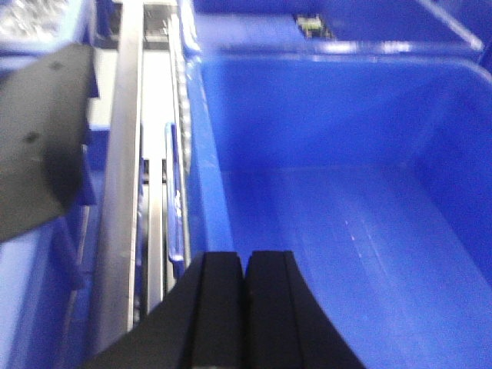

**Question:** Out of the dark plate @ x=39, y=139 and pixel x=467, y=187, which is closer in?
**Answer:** The nearer one is the dark plate @ x=39, y=139.

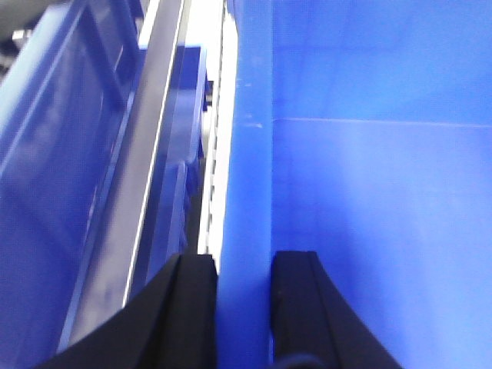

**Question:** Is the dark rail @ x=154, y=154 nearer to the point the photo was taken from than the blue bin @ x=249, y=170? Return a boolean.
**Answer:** false

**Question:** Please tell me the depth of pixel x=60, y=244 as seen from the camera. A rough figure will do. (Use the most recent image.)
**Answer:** It's 0.29 meters away.

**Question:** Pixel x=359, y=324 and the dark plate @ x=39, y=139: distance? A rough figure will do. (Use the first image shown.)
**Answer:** It comes to 0.34 meters.

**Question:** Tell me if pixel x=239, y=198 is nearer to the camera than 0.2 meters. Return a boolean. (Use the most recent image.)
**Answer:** true

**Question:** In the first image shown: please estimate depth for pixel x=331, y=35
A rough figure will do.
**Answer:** It's 0.83 meters away.

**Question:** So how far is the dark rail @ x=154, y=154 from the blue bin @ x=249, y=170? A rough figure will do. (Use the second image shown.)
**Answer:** Close to 0.27 meters.

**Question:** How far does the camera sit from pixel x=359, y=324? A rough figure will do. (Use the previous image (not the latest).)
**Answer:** Maybe 0.36 meters.

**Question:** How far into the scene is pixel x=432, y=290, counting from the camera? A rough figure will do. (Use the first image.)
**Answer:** Its depth is about 0.39 meters.

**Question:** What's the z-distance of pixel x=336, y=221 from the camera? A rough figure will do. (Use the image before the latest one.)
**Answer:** 0.44 meters.

